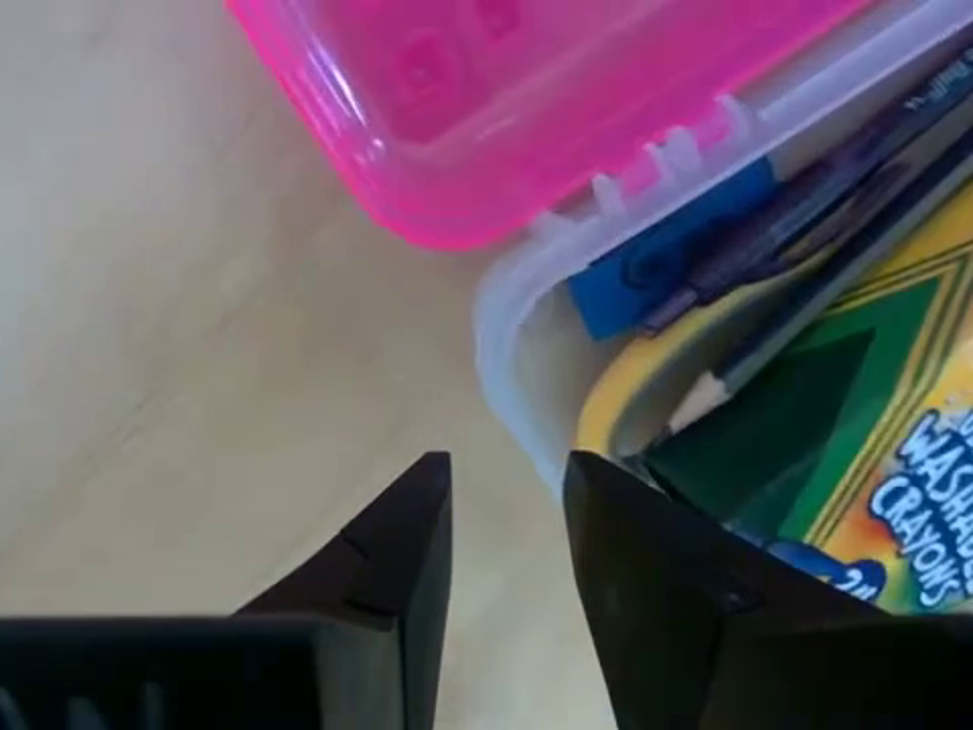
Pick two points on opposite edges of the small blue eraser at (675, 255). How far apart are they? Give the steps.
Physical size ≈ 4.7 cm
Endpoints: (580, 315), (771, 195)
Size in the image = √((771 − 580)² + (315 − 195)²) = 226 px
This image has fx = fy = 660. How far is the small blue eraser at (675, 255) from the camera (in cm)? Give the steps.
Distance = focal length × physical size / size in the image = 660 × 4.7 / 226 = 13.7 cm
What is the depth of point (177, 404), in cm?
13.7
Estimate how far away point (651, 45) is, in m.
0.127
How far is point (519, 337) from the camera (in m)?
0.143
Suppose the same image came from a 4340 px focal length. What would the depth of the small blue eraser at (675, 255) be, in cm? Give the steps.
Distance = focal length × physical size / size in the image = 4340 × 4.7 / 226 = 90.3 cm
